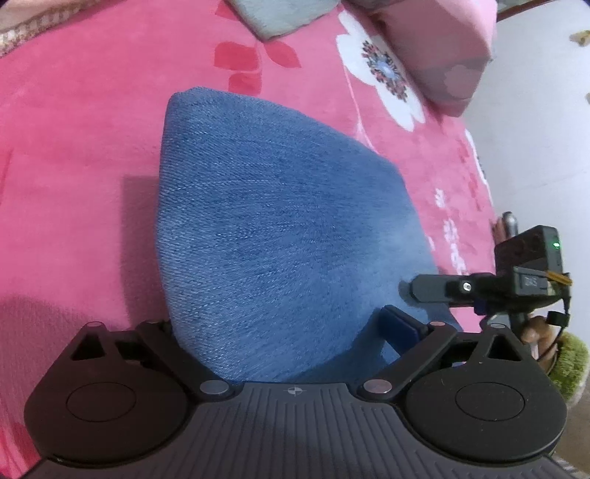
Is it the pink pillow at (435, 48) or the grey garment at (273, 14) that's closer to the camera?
grey garment
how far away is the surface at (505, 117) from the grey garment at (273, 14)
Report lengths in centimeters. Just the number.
174.1
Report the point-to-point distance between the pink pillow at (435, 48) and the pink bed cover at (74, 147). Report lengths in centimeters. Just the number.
54.9
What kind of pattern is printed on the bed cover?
Flowers and leaves
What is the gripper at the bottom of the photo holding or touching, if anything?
Its jaws are at the near edge of a folded piece of blue denim.
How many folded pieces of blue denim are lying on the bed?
Just one
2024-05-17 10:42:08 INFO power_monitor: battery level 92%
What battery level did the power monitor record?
The power monitor recorded a battery level of 92%.
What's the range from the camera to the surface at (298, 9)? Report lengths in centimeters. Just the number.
26.0
